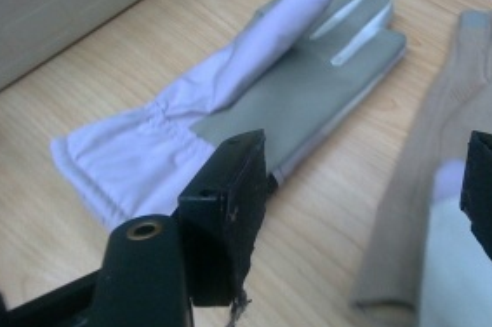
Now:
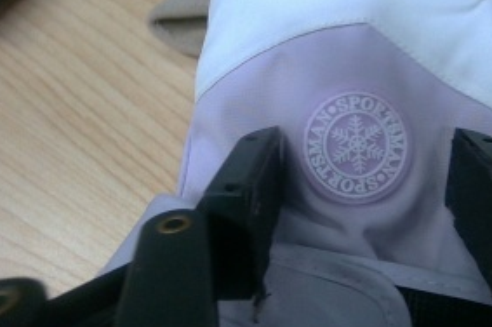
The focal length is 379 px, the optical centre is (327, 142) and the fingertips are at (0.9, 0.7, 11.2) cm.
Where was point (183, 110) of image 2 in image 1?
out of view
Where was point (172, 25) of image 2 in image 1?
[370, 308]
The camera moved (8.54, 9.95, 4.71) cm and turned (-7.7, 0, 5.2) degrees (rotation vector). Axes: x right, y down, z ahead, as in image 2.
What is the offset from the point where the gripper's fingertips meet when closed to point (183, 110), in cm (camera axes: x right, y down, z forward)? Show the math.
Match in image 1: out of view, so can't triangulate
Estimated depth ≈ 14.3 cm
Right of the camera = (x − centre x) × depth / focal length = (183 − 327) × 14.3 / 379 = -5.4 cm
Down from the camera = (y − centre y) × depth / focal length = (110 − 142) × 14.3 / 379 = -1.2 cm
Offset = (right, down, depth) − fingertips = (-5.4, -1.2, 14.3) − (0.9, 0.7, 11.2) = (-6.3, -1.9, 3.1) cm
Would the fingertips close on that exact spot? no
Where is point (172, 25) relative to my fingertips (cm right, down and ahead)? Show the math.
Match in image 1: (370, 308)
Lens distortion: small
With the camera's turn undone = (370, 308) rotated by (7.7, 0, -5.2) degrees = (380, 246)
Parallax in y = 246 − 25 = 221 px
Pixels from centre = 246 − 142 = 104 px
Depth = (focal length × move down − pixels from centre × move ahead) / parallax = (379 × 9.95 − 104 × 4.71) / 221 = (3771.05 − 489.84) / 221 = 3281.21 / 221 = 14.8 cm
Right of the camera = (x − centre x) × depth / focal length = (172 − 327) × 14.8 / 379 = -6.1 cm
Down from the camera = (y − centre y) × depth / focal length = (25 − 142) × 14.8 / 379 = -4.6 cm
Offset = (right, down, depth) − fingertips = (-6.1, -4.6, 14.8) − (0.9, 0.7, 11.2) = (-7.0, -5.3, 3.6) cm
Would the fingertips close on that exact spot? no
